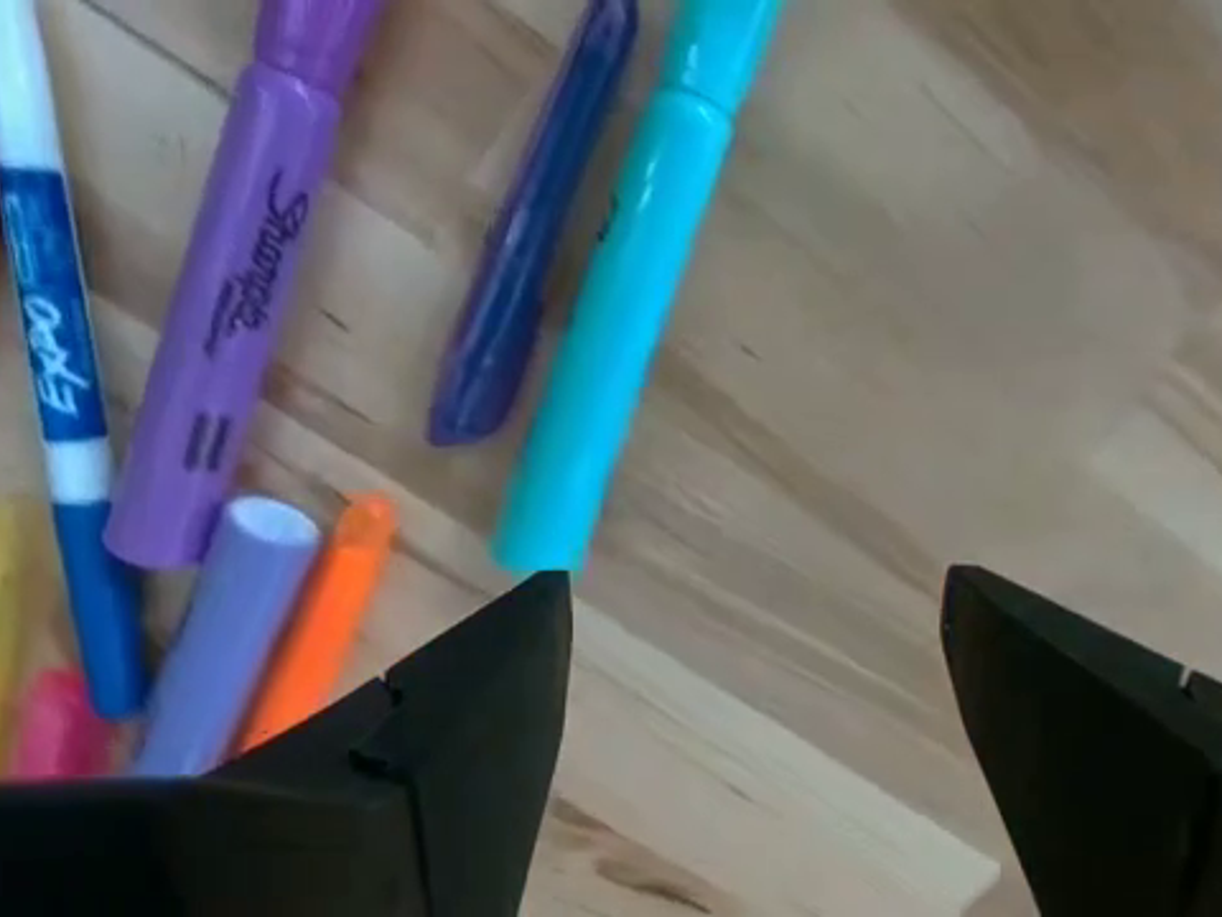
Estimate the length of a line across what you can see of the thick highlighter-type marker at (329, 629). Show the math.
Real span: about 1.2 cm
Edge pixels: (295, 614), (351, 639)
Span in pixels = sqrt((351 - 295)^2 + (639 - 614)^2) = 61 px
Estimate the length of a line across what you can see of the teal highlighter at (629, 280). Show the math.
Real span: about 1.7 cm
Edge pixels: (588, 265), (676, 297)
Span in pixels = sqrt((676 - 588)^2 + (297 - 265)^2) = 94 px
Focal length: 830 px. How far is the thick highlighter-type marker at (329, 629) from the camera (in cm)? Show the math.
Depth = focal length * real span / span in pixels = 830 * 1.2 / 61 = 16.3 cm
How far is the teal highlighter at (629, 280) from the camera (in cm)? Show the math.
Depth = focal length * real span / span in pixels = 830 * 1.7 / 94 = 15.0 cm
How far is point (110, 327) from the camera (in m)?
0.157
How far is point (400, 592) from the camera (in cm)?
17.5
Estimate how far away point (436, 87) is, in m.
0.151
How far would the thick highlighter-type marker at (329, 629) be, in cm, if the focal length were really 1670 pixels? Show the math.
Depth = focal length * real span / span in pixels = 1670 * 1.2 / 61 = 32.9 cm
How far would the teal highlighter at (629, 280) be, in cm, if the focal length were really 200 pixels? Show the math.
Depth = focal length * real span / span in pixels = 200 * 1.7 / 94 = 3.6 cm
